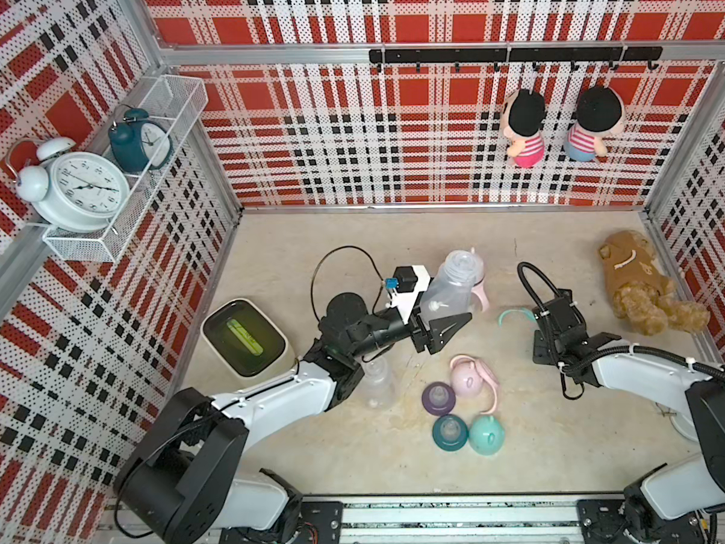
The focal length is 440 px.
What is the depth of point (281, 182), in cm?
123.2
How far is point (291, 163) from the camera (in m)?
1.17
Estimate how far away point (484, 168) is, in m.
1.21
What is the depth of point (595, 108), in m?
0.94
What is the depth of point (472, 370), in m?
0.88
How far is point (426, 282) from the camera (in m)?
0.66
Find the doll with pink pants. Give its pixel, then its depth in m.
(522, 117), 0.960 m
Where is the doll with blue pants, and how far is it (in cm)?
(601, 111), 93.9 cm
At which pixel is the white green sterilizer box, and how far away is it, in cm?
(247, 343), 91.6 cm
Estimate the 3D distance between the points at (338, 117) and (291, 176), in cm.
24.4
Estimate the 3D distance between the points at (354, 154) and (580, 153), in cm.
56.3
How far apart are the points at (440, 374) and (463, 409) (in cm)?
8.8
